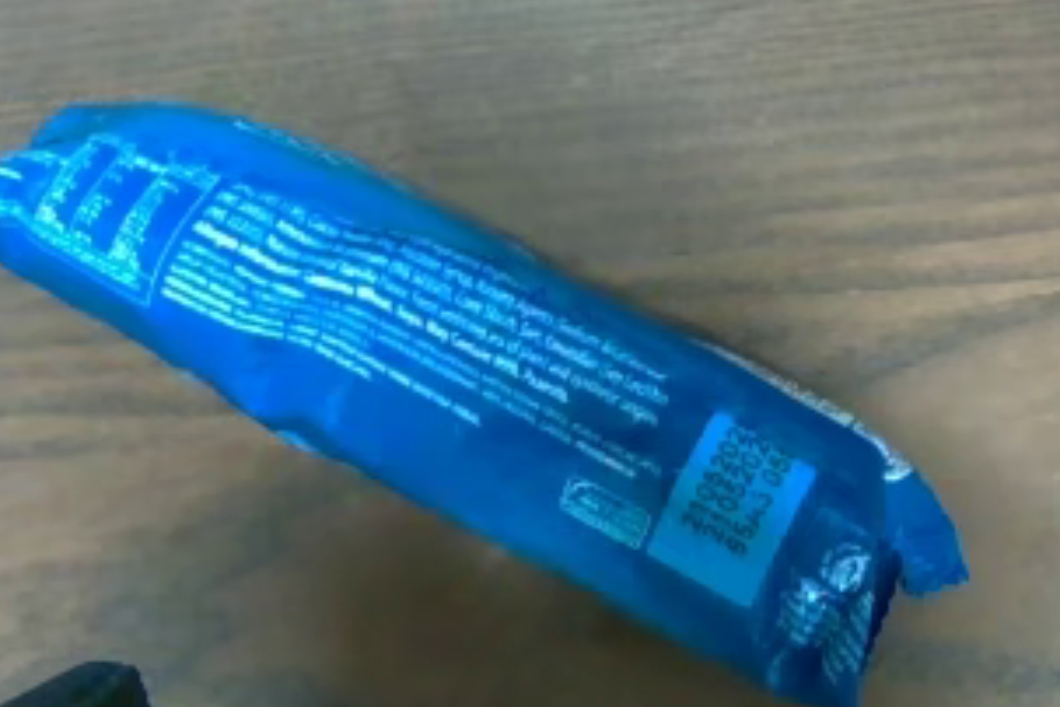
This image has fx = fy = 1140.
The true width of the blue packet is 1.7 in.
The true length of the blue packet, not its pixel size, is 6.1 in.
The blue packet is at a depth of 6.9 in.
